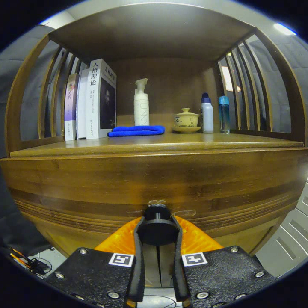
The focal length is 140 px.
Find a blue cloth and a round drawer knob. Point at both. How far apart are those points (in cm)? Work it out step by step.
Blue cloth: pixel (136, 131), depth ≈ 33.1 cm
Round drawer knob: pixel (157, 228), depth ≈ 10.6 cm
Difference across the image ≈ 15.5 cm
Depth difference = 33.1 - 10.6 = 22.5 cm
Straight-line distance = sqrt(difference across the image^2 + depth difference^2) = sqrt(15.5^2 + 22.5^2) = 27.3 cm
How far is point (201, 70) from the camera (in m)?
0.425
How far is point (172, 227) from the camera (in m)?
0.106
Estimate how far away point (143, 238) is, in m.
0.106
